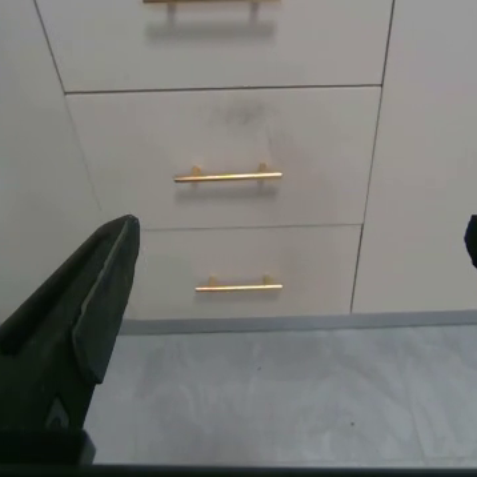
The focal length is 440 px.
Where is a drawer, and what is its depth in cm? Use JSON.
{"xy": [300, 41], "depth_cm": 51.3}
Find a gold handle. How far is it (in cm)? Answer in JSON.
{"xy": [265, 175], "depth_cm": 60.5}
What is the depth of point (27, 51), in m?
0.502
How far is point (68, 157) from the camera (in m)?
0.594
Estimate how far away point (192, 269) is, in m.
0.734
